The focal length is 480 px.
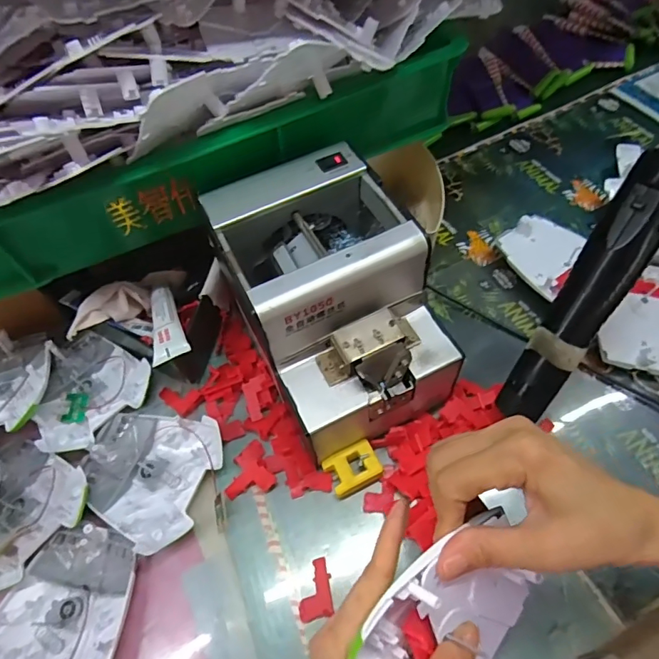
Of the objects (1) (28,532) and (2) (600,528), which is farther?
(1) (28,532)

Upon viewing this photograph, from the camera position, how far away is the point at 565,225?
48.2 centimetres

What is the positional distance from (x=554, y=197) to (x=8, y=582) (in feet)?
1.937

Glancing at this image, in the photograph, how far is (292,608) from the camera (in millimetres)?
330

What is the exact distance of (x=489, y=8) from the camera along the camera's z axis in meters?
0.379

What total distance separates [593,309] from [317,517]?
245 mm

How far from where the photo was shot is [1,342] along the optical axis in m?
0.429

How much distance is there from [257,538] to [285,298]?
0.188 metres

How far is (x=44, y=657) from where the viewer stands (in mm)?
316

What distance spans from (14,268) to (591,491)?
0.380 m

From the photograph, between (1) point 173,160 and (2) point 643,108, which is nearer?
(1) point 173,160

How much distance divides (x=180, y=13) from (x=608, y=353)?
410 mm

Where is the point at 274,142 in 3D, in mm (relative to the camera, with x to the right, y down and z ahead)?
(-42, -141, 363)

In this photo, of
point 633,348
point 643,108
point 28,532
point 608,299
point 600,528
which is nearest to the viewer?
point 600,528

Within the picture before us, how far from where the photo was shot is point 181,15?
1.006 feet

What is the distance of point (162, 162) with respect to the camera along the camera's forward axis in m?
0.331

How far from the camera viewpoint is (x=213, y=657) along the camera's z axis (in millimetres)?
322

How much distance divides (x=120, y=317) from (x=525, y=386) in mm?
328

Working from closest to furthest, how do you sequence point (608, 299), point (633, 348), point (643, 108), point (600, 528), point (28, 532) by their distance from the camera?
1. point (600, 528)
2. point (608, 299)
3. point (28, 532)
4. point (633, 348)
5. point (643, 108)

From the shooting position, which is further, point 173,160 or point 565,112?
point 565,112

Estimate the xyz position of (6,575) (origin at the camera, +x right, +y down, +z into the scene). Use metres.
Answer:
(-0.228, 0.174, 0.339)

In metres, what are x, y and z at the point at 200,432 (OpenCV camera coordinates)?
(-0.102, 0.081, 0.378)

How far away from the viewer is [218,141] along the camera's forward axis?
1.118 ft
